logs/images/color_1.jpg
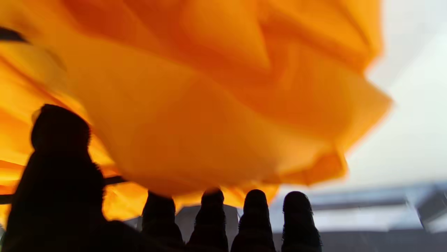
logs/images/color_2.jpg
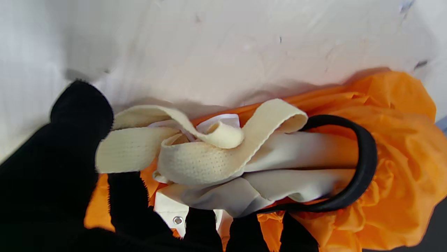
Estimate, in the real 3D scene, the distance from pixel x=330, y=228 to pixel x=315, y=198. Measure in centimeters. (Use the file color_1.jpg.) Approximately 6.3 cm.
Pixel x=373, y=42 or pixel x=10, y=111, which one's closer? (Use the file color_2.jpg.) Pixel x=10, y=111, it seems.
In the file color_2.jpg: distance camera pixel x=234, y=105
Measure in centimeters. Approximately 14.4 cm.
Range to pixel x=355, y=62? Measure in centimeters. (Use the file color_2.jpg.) Close to 14.3 cm.
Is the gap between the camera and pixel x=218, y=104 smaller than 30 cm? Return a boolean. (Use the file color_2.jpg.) True
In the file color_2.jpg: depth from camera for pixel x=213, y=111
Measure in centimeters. It's 14.3 cm away.
